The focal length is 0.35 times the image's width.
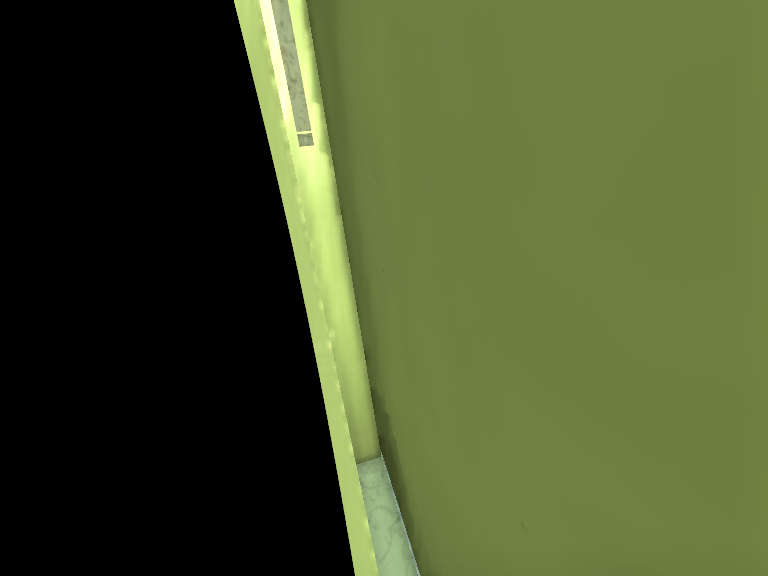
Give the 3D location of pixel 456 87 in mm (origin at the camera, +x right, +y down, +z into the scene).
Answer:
(50, -139, 204)

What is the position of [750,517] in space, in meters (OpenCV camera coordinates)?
(0.119, 0.074, 0.095)

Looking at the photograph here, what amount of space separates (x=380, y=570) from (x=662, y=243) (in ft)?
4.232

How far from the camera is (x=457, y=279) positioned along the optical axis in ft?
0.856

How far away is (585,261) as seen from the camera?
13.4 centimetres

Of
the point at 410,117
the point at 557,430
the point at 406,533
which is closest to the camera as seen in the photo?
the point at 557,430

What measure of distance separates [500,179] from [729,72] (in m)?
0.102

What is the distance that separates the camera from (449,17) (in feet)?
0.642

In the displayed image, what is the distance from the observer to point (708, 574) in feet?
0.363

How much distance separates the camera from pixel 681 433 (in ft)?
0.360

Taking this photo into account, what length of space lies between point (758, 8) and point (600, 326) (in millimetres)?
106

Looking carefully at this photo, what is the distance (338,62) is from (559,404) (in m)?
0.652

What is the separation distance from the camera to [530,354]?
185 millimetres

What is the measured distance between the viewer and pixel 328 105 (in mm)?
777

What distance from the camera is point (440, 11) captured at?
204 millimetres

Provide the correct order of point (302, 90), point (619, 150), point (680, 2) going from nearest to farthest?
point (680, 2)
point (619, 150)
point (302, 90)

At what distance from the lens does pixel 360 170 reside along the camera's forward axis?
558 mm

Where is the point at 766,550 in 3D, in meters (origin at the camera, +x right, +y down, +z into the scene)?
(0.121, 0.083, 0.093)

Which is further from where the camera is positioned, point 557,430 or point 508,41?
point 557,430

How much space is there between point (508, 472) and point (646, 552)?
4.48 inches

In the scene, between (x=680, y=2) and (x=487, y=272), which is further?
(x=487, y=272)

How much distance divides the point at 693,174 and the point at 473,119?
0.132m

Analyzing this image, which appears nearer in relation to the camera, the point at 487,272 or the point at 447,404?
the point at 487,272
